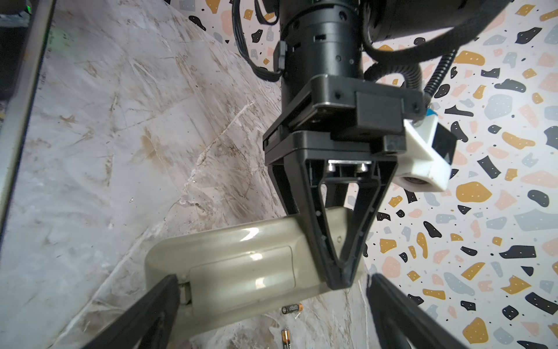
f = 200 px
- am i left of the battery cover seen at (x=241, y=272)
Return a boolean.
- False
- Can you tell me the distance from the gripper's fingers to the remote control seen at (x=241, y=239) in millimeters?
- Roughly 27 millimetres.
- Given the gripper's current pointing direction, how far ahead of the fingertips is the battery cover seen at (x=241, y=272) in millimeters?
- Roughly 9 millimetres.
